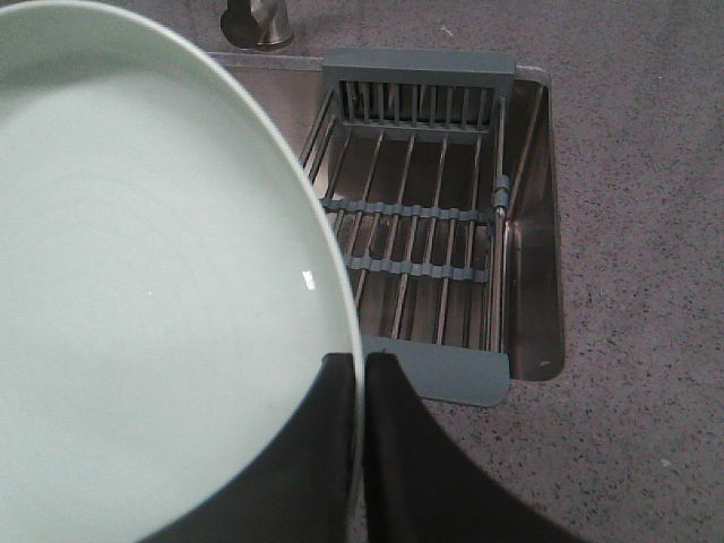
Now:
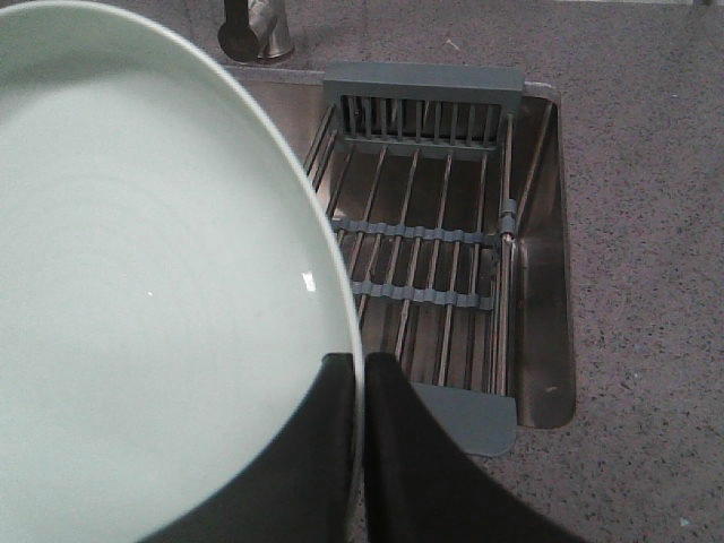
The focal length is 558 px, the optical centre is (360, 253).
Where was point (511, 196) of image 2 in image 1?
[504, 173]
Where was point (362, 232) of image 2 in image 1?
[361, 211]
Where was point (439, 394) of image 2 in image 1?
[437, 352]
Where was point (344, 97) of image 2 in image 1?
[342, 83]
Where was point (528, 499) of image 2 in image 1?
[521, 443]
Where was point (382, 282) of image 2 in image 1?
[381, 257]
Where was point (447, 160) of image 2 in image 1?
[442, 143]
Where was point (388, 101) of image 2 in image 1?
[385, 86]
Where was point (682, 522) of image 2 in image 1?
[664, 462]
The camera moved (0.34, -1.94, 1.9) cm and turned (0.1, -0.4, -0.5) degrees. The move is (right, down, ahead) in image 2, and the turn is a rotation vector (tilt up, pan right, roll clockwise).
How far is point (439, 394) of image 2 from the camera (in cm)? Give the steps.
Same point in image 1: (437, 352)
Lens distortion: small
With the camera's turn undone = (437, 352) rotated by (-0.1, 0.4, 0.5) degrees = (440, 354)
Disparity in y = 354 - 394 = -40 px
Pixels from centre = 354 - 253 = 101 px
Depth = (focal length * move down - pixels from centre * move ahead) / disparity = (558 * (-1.94) - 101 * 1.9) / (-40) = (-1082.52 - 191.9) / (-40) = -1274.42 / (-40) = 31.9 cm
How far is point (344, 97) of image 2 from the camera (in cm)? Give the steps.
Same point in image 1: (342, 83)
Lens distortion: small
With the camera's turn undone = (342, 83) rotated by (-0.1, 0.4, 0.5) degrees = (347, 84)
Disparity in y = 84 - 97 = -13 px
Pixels from centre = 84 - 253 = -169 px
Depth = (focal length * move down - pixels from centre * move ahead) / disparity = (558 * (-1.94) - (-169) * 1.9) / (-13) = (-1082.52 - (-321.1)) / (-13) = -761.42 / (-13) = 58.6 cm
